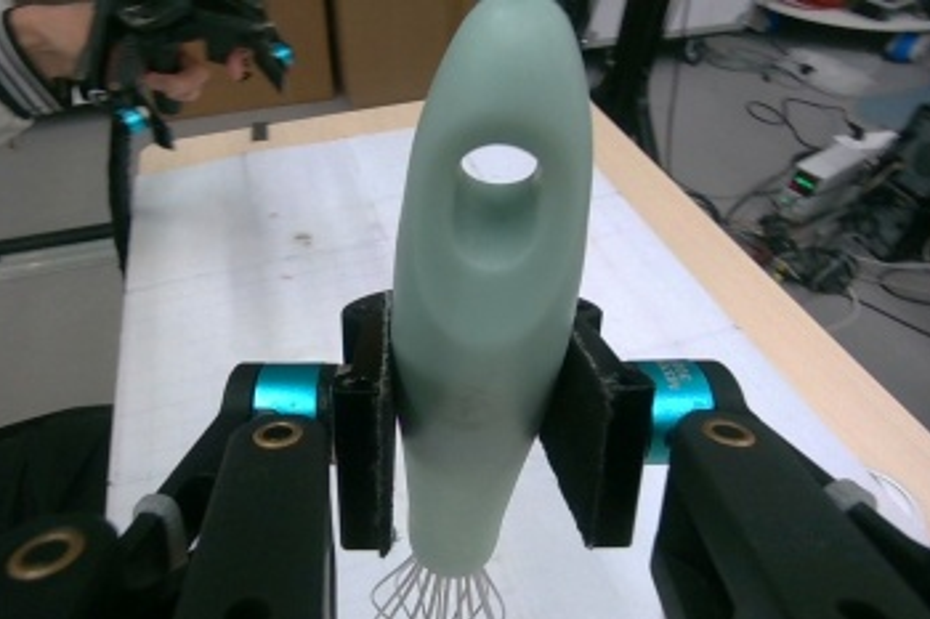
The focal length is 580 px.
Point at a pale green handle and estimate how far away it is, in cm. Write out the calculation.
Pixel: (490, 235)
Edges: (398, 272), (574, 299)
Size in the image = √((574 - 398)² + (299 - 272)²) = 178 px
Physical size ≈ 2.4 cm
Depth = focal length · physical size / size in the image = 580 · 2.4 / 178 = 7.8 cm
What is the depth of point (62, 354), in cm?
133.2
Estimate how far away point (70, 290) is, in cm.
147.4
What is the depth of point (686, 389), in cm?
8.0
